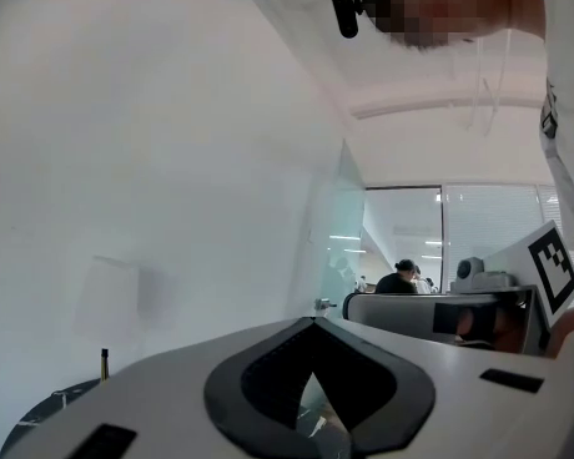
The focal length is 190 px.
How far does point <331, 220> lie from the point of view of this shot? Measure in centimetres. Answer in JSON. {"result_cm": 150.7}
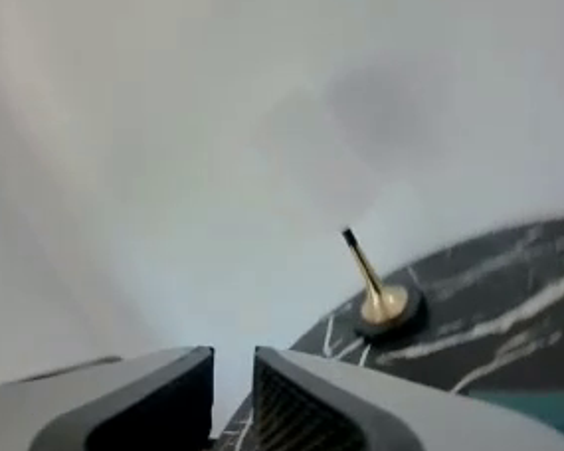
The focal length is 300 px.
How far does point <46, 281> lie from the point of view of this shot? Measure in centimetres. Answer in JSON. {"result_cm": 113.0}
